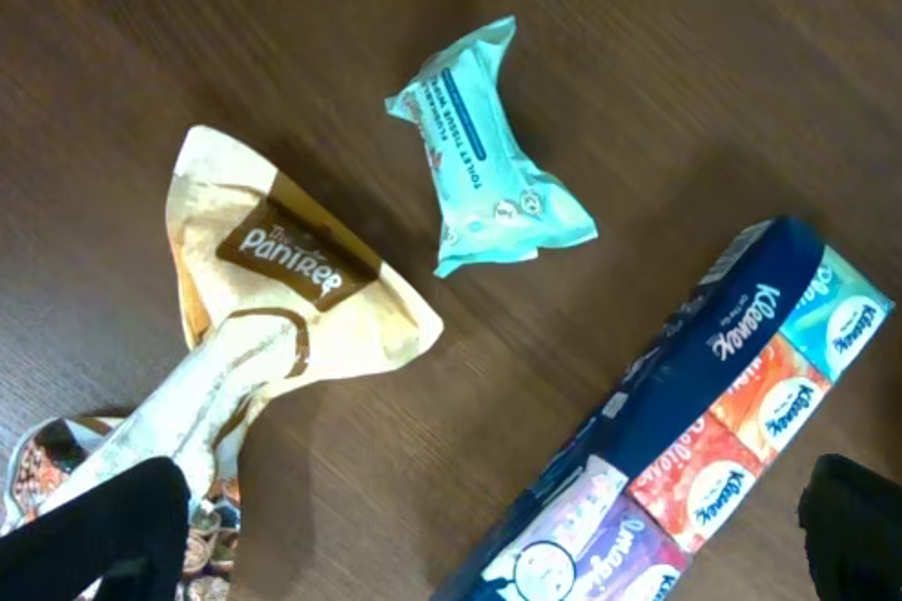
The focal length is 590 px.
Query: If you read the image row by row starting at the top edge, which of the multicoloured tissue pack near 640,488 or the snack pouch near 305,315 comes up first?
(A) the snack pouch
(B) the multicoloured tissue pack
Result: A
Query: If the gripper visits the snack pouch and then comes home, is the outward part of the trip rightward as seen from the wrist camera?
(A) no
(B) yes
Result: A
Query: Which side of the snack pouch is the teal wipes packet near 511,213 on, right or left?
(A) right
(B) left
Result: A
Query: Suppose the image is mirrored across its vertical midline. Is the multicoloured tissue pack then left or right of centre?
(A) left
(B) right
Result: A
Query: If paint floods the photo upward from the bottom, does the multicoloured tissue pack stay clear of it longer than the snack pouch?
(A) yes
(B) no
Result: B
